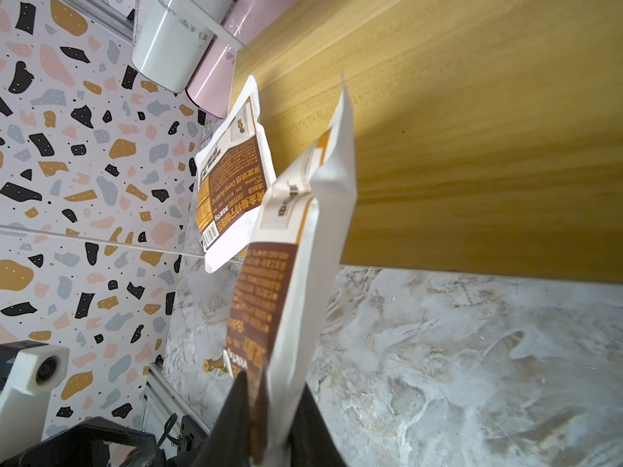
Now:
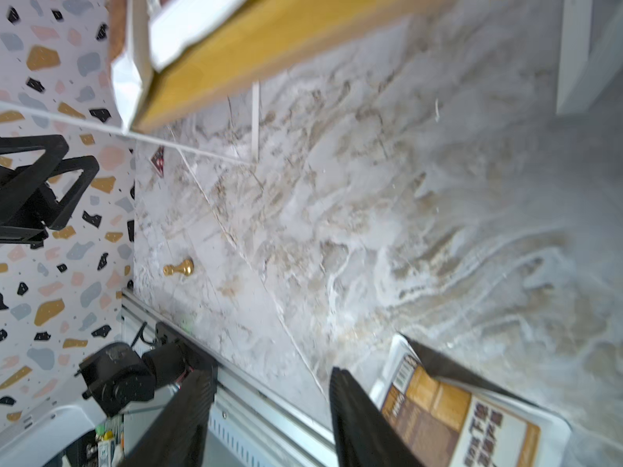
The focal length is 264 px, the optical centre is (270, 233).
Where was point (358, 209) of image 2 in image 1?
[437, 352]
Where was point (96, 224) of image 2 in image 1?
[138, 296]
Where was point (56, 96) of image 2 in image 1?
[126, 179]
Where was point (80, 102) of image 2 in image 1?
[146, 184]
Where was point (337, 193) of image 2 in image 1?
[410, 327]
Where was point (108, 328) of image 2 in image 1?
[129, 407]
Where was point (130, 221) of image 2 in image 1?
[170, 293]
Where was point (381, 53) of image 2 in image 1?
hidden
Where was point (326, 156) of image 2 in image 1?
[396, 284]
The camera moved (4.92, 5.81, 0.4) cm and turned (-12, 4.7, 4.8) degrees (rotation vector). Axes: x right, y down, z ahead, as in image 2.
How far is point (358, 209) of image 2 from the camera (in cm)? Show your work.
In image 1: (437, 352)
Lens distortion: small, but non-square pixels can throw off triangulation
Depth: about 26.1 cm
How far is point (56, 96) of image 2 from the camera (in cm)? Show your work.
In image 1: (126, 179)
Lens distortion: small, but non-square pixels can throw off triangulation
Depth: about 56.0 cm
